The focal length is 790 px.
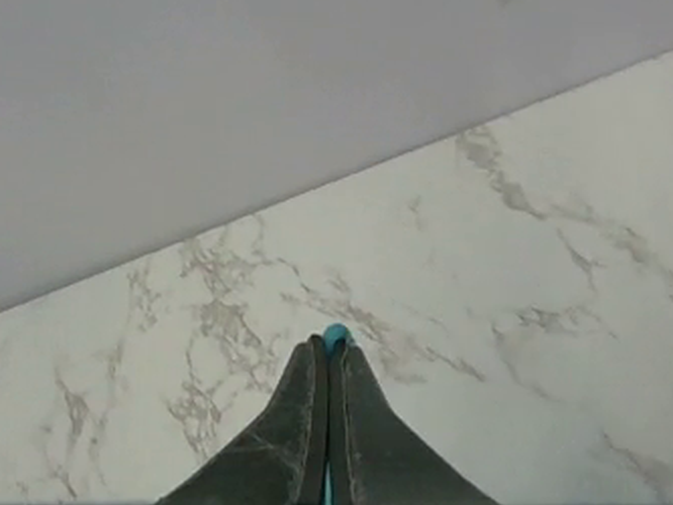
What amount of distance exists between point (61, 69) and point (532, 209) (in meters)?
0.222

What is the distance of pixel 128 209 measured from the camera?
1.404 feet

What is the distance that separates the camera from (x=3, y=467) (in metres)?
0.441

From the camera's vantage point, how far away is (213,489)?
8.3 cm

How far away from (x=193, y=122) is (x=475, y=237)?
147mm

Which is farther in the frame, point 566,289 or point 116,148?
point 116,148

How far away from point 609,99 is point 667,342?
0.127m

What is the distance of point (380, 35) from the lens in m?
0.347

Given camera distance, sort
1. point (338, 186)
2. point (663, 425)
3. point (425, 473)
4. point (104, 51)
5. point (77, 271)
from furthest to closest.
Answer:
point (77, 271) → point (338, 186) → point (104, 51) → point (663, 425) → point (425, 473)

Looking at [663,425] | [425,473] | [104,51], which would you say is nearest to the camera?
[425,473]

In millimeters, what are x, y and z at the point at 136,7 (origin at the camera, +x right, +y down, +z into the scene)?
(-80, -98, 316)

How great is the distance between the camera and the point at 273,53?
348 millimetres

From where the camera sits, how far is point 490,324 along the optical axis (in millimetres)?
361

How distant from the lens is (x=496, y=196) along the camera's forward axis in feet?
1.271

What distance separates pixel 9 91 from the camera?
1.131ft

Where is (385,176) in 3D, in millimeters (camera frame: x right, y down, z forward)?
(26, -40, 419)

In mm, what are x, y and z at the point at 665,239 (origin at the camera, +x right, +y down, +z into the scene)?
(144, -6, 344)

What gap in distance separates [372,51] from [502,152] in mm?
88

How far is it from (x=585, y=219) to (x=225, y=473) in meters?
0.306

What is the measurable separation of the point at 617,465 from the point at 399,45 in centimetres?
20.1

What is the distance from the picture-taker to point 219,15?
0.325 metres

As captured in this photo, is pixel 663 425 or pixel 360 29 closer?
pixel 663 425
